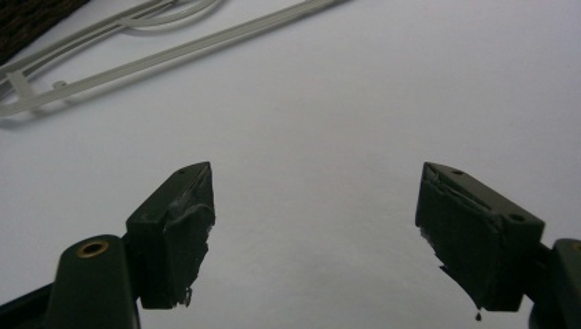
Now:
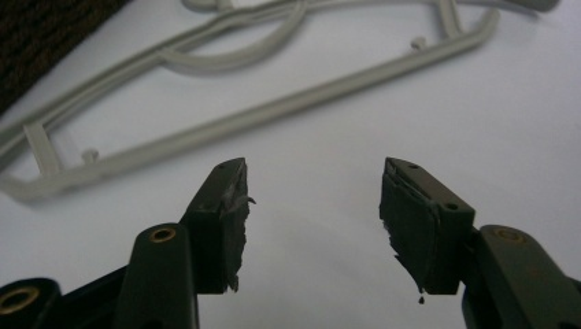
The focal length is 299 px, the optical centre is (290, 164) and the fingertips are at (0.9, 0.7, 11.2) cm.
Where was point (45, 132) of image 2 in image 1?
[25, 79]
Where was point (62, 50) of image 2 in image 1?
[40, 28]
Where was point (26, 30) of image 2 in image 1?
[11, 7]
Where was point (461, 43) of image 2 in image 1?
out of view
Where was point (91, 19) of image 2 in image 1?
[64, 5]
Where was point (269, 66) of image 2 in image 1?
[203, 24]
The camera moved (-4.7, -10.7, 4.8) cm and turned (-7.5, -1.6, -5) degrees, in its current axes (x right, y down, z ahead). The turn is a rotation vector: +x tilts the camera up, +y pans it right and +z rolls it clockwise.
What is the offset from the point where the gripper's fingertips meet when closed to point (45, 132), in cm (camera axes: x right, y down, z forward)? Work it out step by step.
Same point in image 1: (25, 79)
Lens distortion: small
Corrected for the turn = (25, 79) rotated by (7.5, 1.6, 5) degrees = (37, 14)
Shift in y = 14 - 132 = -118 px
Pixels from centre = 14 - 164 = -150 px
Depth = (focal length × move down - pixels from centre × move ahead) / shift = (299 × (-10.7) - (-150) × 4.8) / (-118) = (-3199.3 - (-720)) / (-118) = -2479.3 / (-118) = 21.0 cm
Right of the camera = (x - centre x) × depth / focal length = (45 - 290) × 21.0 / 299 = -17.2 cm
Down from the camera = (y - centre y) × depth / focal length = (132 - 164) × 21.0 / 299 = -2.2 cm
From the fingertips = (right, down, depth) - fingertips = (-17.2, -2.2, 21.0) - (0.9, 0.7, 11.2) = (-18.1, -2.9, 9.8) cm
Would closing now pinch that exact spot? no
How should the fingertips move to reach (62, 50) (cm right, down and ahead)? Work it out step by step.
Same point in image 1: (40, 28)
Lens distortion: small
Corrected for the turn = (40, 28) rotated by (7.5, 1.6, 5) degrees = (51, -41)
Shift in y = -41 - 50 = -91 px
Pixels from centre = -41 - 164 = -205 px
Depth = (focal length × move down - pixels from centre × move ahead) / shift = (299 × (-10.7) - (-205) × 4.8) / (-91) = (-3199.3 - (-984)) / (-91) = -2215.3 / (-91) = 24.3 cm
Right of the camera ≈ -18.7 cm
Down from the camera ≈ -9.4 cm
From the fingertips = (right, down, depth) - fingertips = (-18.7, -9.4, 24.3) - (0.9, 0.7, 11.2) = (-19.6, -10.1, 13.1) cm
Would closing now pinch that exact spot? no
